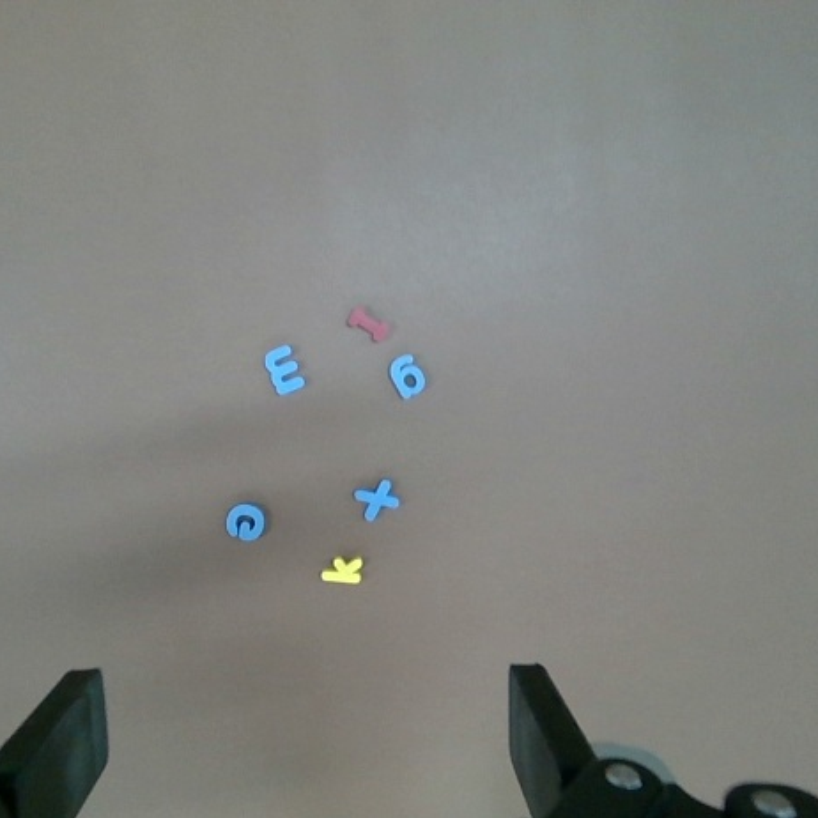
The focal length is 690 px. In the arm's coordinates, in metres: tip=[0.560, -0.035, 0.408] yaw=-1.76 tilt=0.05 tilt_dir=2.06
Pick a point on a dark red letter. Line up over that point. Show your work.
Dark red letter: pixel (369, 323)
Spot straight below the gripper: (356, 425)
Offset right in the picture ≈ 0.011 m
Offset up in the picture ≈ 0.086 m
Picture right, in the arm's axes = (cos(yaw), sin(yaw)) = (cos(-1.76), sin(-1.76)) = (-0.188, -0.982)
Picture up, in the arm's axes = (-sin(yaw), cos(yaw)) = (0.982, -0.188)
Move = offset right × picture right + offset up × picture up = 0.011 × (-0.188, -0.982) + 0.086 × (0.982, -0.188) = (0.082, -0.027) m
New position = tip + move = (0.560, -0.035) + (0.082, -0.027) = (0.642, -0.062) m
Length of the move = √(0.082² + (-0.027)²) = 0.086 m
Lined up already (within 0.02 m)? 0.086 ≥ 0.02, so no
